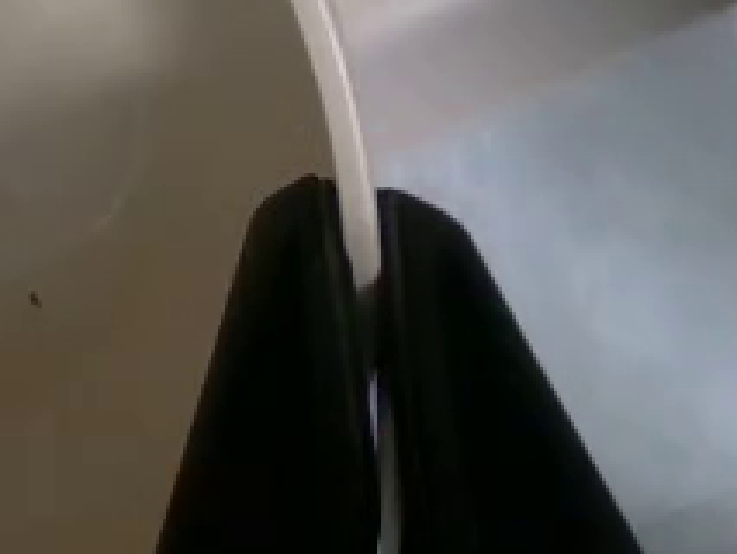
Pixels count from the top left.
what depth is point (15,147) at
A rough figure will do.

0.18 metres

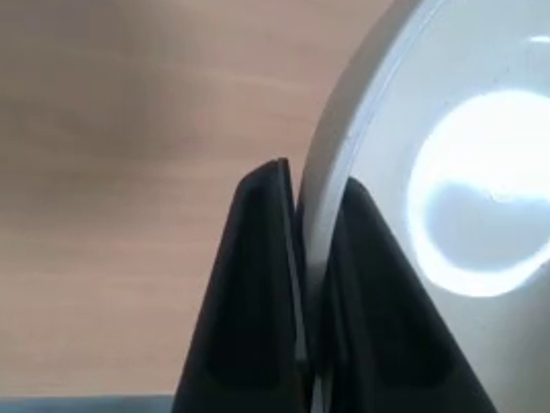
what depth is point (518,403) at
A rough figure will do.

0.17 metres

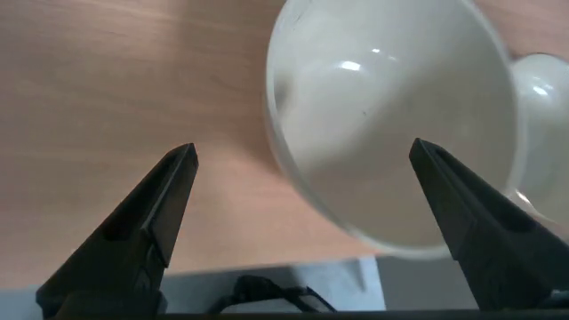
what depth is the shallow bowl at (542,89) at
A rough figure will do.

0.27 metres

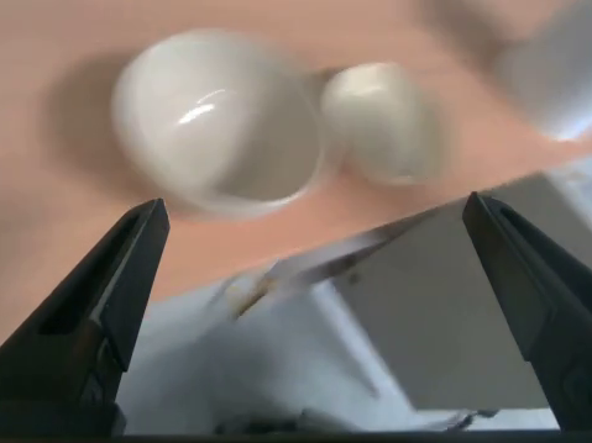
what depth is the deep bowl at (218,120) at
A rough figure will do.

0.33 metres

